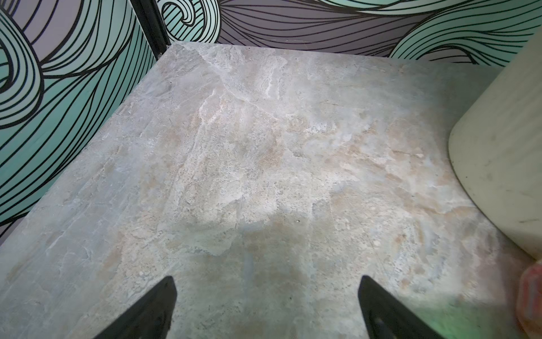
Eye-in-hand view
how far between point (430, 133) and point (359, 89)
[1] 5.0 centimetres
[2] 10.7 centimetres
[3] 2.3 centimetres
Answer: 2
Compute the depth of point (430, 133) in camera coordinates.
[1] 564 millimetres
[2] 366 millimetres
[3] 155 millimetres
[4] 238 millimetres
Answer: 4
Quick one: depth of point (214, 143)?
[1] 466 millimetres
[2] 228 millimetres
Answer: 2
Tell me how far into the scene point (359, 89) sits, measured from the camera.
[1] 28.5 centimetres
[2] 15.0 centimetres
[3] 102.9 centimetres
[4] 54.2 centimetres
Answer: 1
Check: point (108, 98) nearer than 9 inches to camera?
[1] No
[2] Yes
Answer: 1
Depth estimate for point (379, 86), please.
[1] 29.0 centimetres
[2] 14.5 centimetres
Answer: 1
